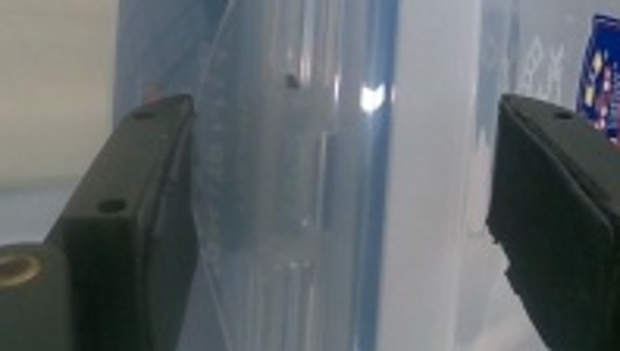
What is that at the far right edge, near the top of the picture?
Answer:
It's a dark blue label or sticker with colourful markings, only partly in view.
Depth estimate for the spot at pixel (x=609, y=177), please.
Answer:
84 millimetres
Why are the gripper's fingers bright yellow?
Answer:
The gripper's fingers aren't yellow; they're a dark grey or black.
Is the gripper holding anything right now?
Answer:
No, it doesn't appear to be gripping anything.
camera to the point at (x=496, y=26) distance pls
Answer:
149 millimetres
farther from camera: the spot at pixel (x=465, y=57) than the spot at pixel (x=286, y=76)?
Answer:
yes
